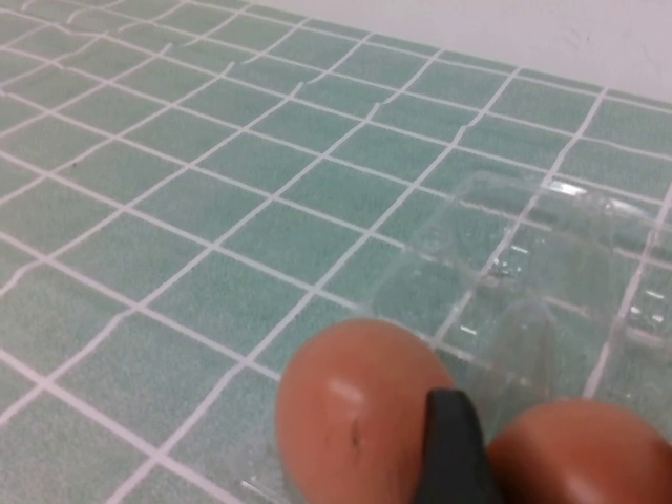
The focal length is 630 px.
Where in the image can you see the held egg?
(583,453)

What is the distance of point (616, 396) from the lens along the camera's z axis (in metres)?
0.208

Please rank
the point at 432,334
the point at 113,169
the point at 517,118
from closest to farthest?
the point at 432,334 → the point at 113,169 → the point at 517,118

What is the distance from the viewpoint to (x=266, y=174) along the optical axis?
29.2 cm

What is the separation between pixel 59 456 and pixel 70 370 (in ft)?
0.116

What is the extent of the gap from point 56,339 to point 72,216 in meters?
0.070

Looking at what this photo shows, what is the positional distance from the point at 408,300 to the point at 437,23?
24.3 centimetres

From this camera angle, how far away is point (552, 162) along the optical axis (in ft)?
1.017

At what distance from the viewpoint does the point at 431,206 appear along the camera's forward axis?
10.89 inches

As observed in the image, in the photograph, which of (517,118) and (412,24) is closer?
(517,118)

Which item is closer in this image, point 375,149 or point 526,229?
point 526,229

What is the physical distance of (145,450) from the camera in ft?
0.595

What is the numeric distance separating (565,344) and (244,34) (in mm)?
300

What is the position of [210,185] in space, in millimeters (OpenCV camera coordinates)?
(-55, -36, 285)

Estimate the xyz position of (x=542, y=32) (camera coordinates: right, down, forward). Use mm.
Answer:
(119, -134, 368)

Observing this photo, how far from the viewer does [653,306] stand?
0.789 ft

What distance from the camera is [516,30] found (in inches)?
14.83

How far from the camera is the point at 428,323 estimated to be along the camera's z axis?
8.86 inches

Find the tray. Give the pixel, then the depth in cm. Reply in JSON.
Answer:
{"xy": [546, 264], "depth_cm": 25.4}
